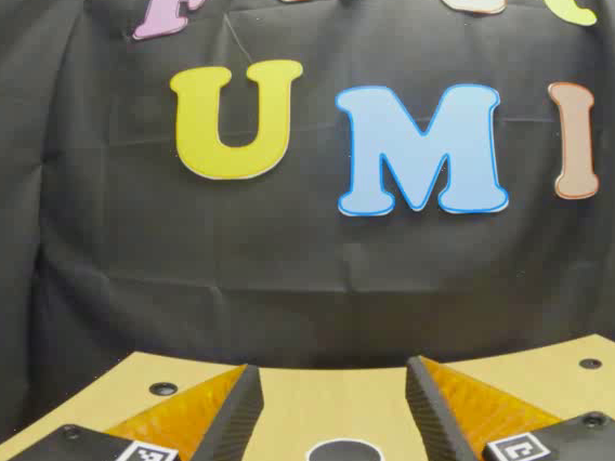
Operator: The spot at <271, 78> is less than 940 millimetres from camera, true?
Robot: Yes
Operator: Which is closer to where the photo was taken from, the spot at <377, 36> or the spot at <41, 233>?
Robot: Of the spot at <377, 36> and the spot at <41, 233>, the lower depth value goes to the spot at <377, 36>.
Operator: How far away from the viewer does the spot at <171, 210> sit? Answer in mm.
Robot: The spot at <171, 210> has a depth from the camera of 645 millimetres.
